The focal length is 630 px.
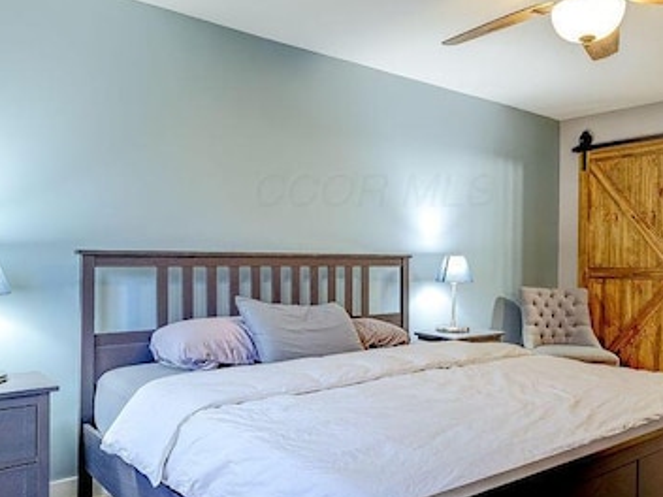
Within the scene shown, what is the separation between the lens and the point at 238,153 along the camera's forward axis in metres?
3.83

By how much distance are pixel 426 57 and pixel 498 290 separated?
88.5 inches

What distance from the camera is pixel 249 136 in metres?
3.87

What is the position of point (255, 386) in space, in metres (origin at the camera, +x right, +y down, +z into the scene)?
(-0.29, 0.54, 2.57)

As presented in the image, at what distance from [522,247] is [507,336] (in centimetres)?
80

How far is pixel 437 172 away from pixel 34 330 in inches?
119

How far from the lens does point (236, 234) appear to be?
3851 millimetres

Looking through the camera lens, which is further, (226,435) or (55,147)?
(55,147)

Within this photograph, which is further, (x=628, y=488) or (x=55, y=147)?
(x=55, y=147)

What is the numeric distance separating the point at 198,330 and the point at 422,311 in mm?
2177

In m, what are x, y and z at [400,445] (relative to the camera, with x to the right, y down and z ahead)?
(0.21, 0.58, 1.93)

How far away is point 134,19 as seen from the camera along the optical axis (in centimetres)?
339

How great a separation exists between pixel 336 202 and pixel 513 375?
1858 millimetres

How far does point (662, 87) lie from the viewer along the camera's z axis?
4.62 m

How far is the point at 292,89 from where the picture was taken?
4037 mm

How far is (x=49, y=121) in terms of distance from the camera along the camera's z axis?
317 centimetres

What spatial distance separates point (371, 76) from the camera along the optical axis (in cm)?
444

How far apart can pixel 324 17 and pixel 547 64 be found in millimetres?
1678

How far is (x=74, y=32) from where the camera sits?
3.21 m

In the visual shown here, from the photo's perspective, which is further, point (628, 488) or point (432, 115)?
point (432, 115)

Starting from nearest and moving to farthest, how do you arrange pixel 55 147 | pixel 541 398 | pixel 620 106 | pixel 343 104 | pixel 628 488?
pixel 628 488 < pixel 541 398 < pixel 55 147 < pixel 343 104 < pixel 620 106

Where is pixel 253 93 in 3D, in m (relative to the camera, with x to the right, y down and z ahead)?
(-0.48, -0.97, 3.86)

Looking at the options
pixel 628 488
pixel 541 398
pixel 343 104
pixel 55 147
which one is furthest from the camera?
pixel 343 104
